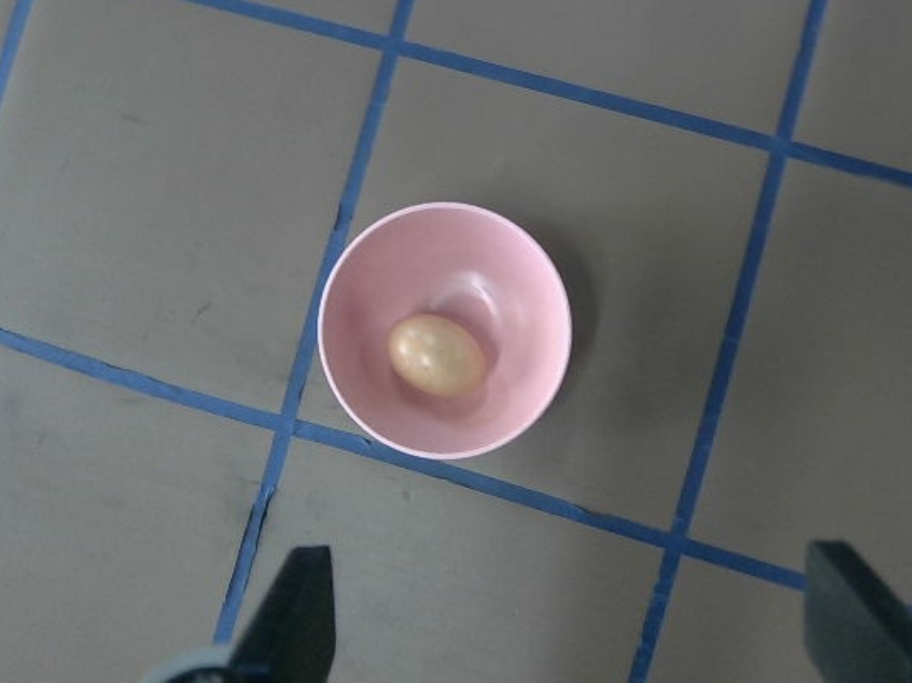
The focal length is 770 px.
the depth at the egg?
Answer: Its depth is about 43 centimetres.
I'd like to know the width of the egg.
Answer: About 6 centimetres across.
